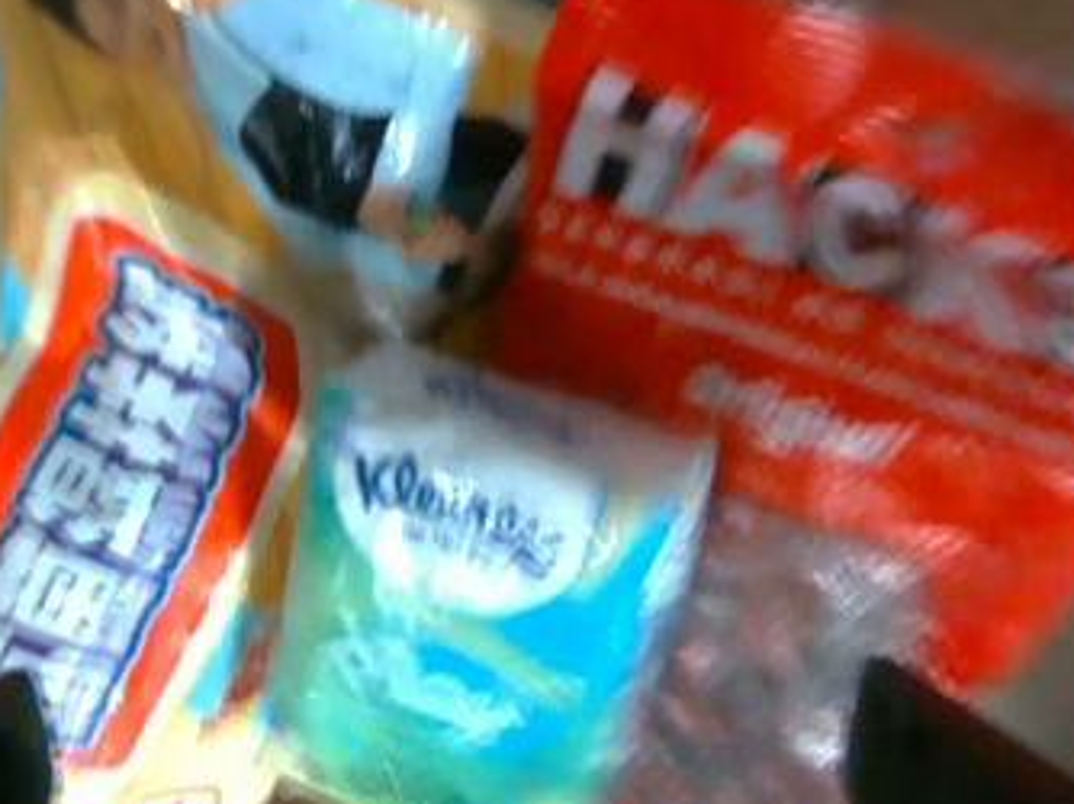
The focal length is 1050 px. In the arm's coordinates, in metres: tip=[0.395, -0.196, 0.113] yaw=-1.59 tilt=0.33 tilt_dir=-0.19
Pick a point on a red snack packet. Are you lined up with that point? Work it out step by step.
Red snack packet: at (863, 268)
Going straight down, the gripper lands at: (431, 560)
Error right in the image ≈ 0.062 m
Error up in the image ≈ 0.038 m
Image right, in the arm's axes = (cos(yaw), sin(yaw)) = (cos(-1.59), sin(-1.59)) = (-0.019, -1.000)
Image up, in the arm's axes = (-sin(yaw), cos(yaw)) = (1.000, -0.019)
Move = error right · image right + error up · image up = 0.062 · (-0.019, -1.000) + 0.038 · (1.000, -0.019) = (0.037, -0.063) m
New position = tip + move = (0.395, -0.196) + (0.037, -0.063) = (0.432, -0.259) m
Length of the move = √(0.037² + (-0.063)²) = 0.073 m
Lined up (within 0.02 m)? 0.073 ≥ 0.02, so no
